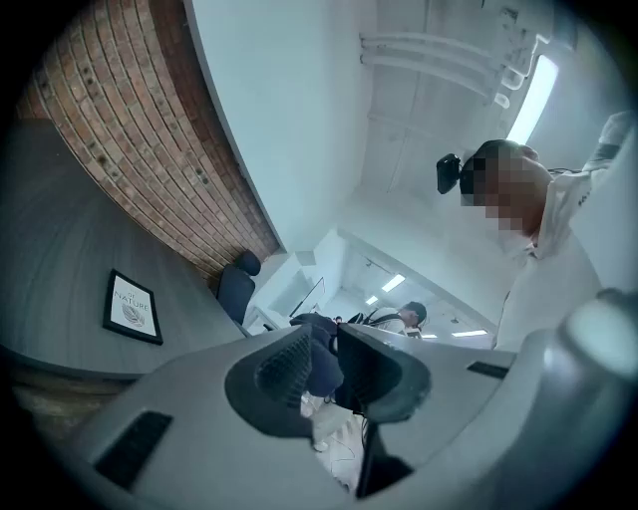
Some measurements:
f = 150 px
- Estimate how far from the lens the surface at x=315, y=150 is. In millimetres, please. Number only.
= 1180
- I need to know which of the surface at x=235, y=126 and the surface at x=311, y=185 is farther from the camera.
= surface at x=311, y=185
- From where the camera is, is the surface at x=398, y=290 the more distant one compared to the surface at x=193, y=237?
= yes
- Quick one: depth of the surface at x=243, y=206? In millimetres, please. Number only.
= 1064
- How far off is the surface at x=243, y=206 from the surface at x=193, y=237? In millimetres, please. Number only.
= 429
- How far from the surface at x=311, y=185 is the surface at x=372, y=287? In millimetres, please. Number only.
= 4244
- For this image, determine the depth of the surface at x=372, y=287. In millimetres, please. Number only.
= 4800
